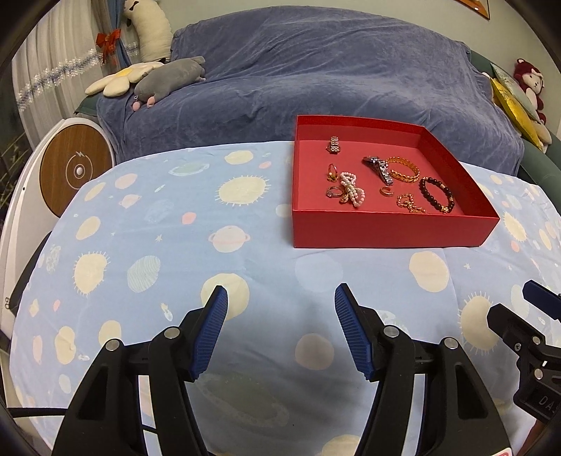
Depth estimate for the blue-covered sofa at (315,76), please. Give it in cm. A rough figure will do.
76 cm.
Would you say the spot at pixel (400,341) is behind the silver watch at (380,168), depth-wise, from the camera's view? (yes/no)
No.
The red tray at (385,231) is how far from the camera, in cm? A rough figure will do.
18 cm.
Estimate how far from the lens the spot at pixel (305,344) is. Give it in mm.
148 mm.
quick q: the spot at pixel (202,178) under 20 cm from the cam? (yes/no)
No.
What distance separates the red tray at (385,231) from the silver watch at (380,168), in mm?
132 mm.
